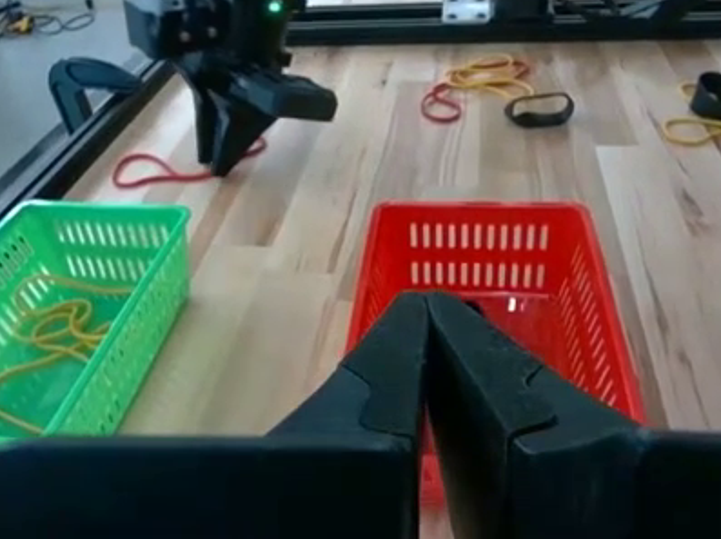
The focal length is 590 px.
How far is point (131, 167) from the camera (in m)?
0.482
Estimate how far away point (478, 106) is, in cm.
51.7
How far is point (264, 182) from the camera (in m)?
0.450
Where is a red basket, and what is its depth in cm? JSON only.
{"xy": [509, 254], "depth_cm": 32.6}
